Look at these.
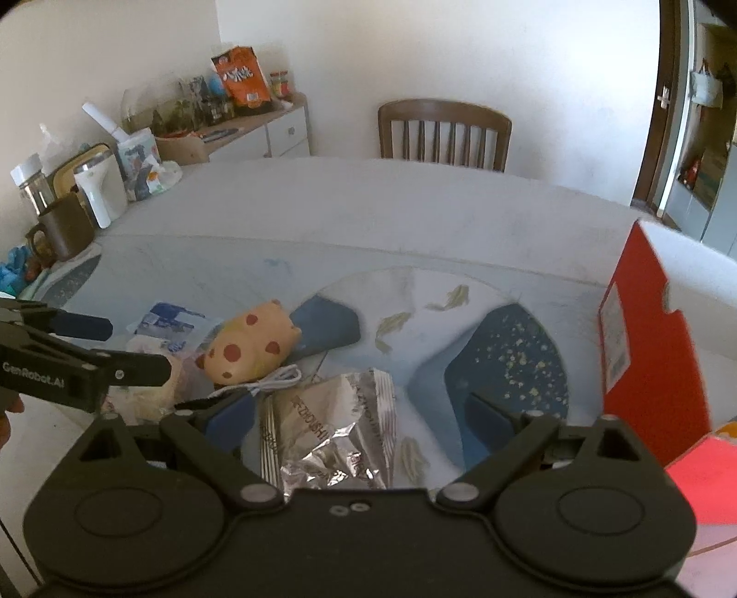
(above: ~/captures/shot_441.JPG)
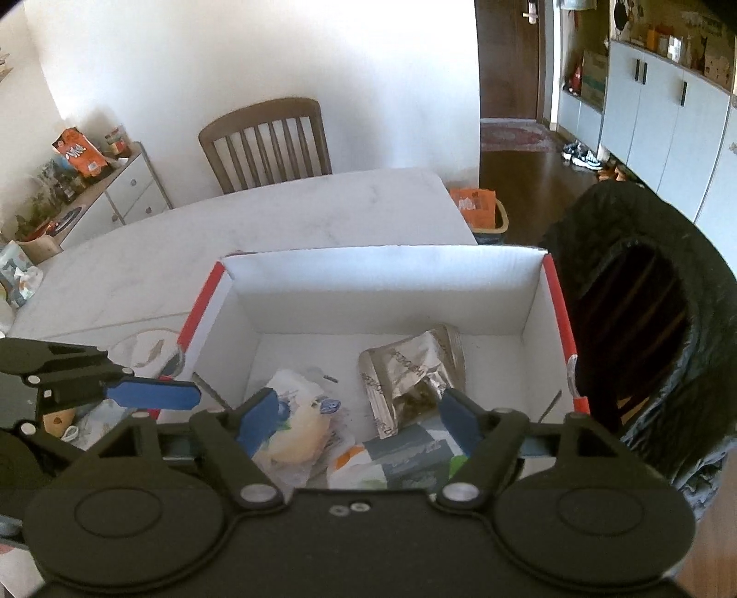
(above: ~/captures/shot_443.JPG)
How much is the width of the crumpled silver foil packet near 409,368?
That'd be about 3.4 inches.
